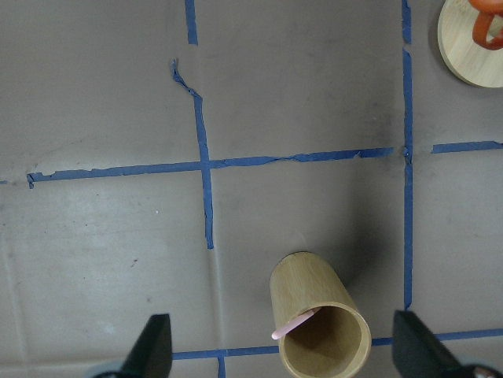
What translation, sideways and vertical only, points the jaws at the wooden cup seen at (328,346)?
right 2.5 inches, down 4.8 inches
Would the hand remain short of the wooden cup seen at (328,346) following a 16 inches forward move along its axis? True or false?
false
